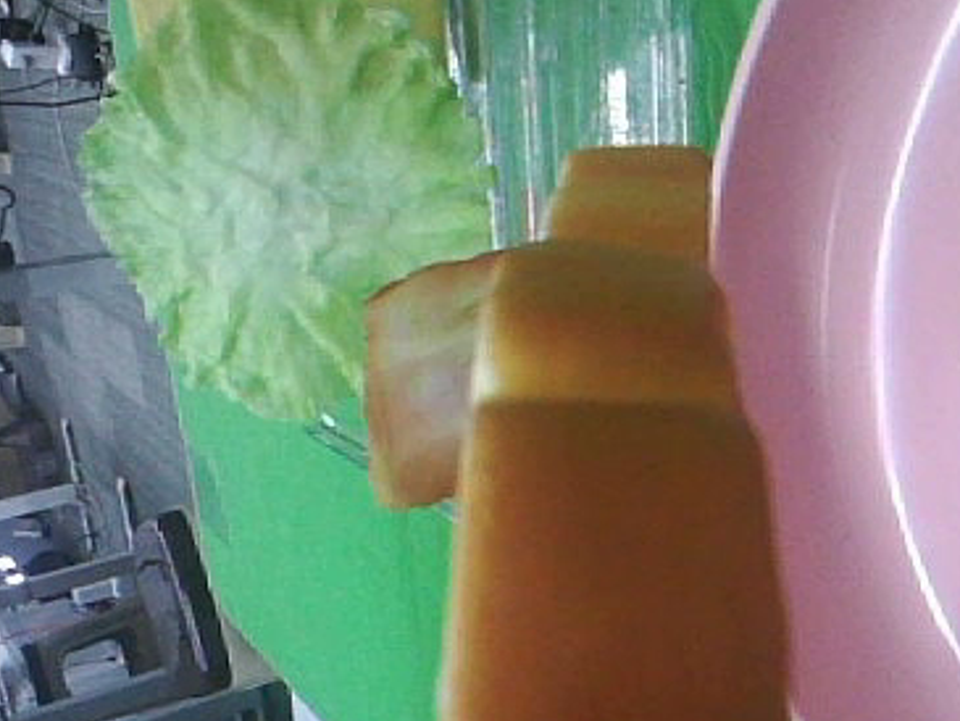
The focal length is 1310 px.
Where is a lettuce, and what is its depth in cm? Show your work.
Location: (280, 156)
Opposite edges: (159, 323), (410, 36)
Span in the image = √((410 − 159)² + (323 − 36)²) = 381 px
True span ≈ 11.2 cm
Distance = focal length × true span / span in the image = 1310 × 11.2 / 381 = 38.5 cm
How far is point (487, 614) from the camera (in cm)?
6.9
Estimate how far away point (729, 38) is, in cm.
27.4
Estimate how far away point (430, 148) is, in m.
0.360
